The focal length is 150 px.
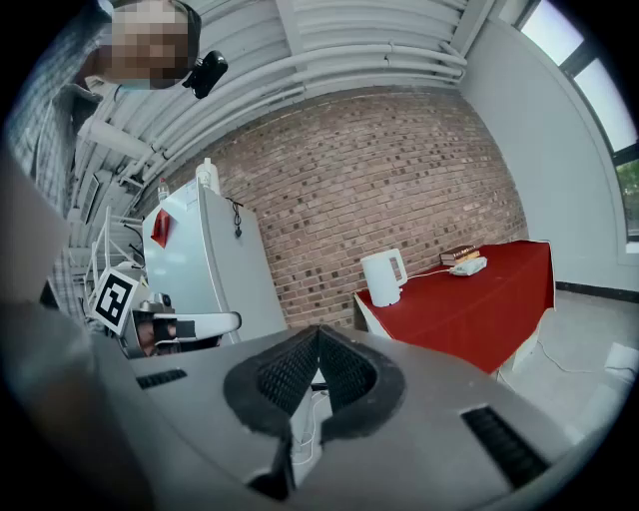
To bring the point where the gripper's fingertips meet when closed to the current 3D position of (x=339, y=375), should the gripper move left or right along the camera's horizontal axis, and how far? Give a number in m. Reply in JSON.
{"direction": "right", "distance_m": 0.020}

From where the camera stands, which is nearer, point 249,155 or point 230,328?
point 230,328

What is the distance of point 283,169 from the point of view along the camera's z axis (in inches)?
42.02

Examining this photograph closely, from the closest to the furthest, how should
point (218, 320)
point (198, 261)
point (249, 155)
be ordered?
point (218, 320)
point (198, 261)
point (249, 155)

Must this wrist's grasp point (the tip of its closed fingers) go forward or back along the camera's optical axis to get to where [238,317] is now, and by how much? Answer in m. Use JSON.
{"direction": "forward", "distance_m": 0.071}

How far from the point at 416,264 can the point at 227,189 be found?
1623mm

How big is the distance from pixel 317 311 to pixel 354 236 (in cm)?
60.3

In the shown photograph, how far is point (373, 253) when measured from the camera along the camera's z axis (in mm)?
1004

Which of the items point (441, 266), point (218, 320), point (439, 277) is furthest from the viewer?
point (441, 266)

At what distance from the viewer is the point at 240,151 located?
3.640 ft

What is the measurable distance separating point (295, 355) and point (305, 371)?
0.021 m

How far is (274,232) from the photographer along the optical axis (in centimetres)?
107.6

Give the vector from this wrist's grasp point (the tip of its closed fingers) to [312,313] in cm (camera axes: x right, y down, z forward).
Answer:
(-4.7, 38.8, 94.3)

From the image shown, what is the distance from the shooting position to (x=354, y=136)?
1007 mm

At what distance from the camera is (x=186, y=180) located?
1175mm

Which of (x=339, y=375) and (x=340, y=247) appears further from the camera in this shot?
(x=340, y=247)

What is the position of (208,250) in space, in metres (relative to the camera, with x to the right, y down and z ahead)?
(-0.423, -0.012, 0.498)

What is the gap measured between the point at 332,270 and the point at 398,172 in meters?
0.890

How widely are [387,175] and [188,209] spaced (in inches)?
48.12

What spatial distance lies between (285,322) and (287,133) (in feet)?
4.934

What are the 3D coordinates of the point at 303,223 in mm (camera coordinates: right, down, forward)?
(-116, -215, 1054)

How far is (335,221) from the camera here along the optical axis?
103.0 centimetres

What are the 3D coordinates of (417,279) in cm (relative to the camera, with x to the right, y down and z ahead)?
(61.5, 16.7, 83.8)

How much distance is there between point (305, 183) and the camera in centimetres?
105.0

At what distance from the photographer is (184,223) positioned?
49.3cm

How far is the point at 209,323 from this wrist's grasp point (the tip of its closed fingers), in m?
0.137

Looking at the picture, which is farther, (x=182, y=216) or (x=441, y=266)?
(x=441, y=266)
